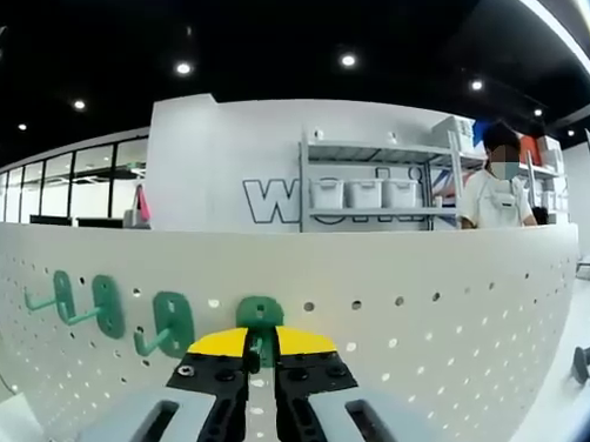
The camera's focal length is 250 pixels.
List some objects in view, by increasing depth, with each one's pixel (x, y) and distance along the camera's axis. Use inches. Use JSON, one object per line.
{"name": "white storage bin", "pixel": [396, 193], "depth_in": 73.3}
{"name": "white storage bin", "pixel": [462, 127], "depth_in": 73.9}
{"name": "white storage bin", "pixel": [366, 193], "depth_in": 75.6}
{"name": "white storage bin", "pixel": [327, 193], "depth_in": 77.2}
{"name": "grey metal shelf", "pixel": [319, 152], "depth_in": 84.0}
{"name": "black monitor", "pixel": [99, 222], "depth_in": 120.4}

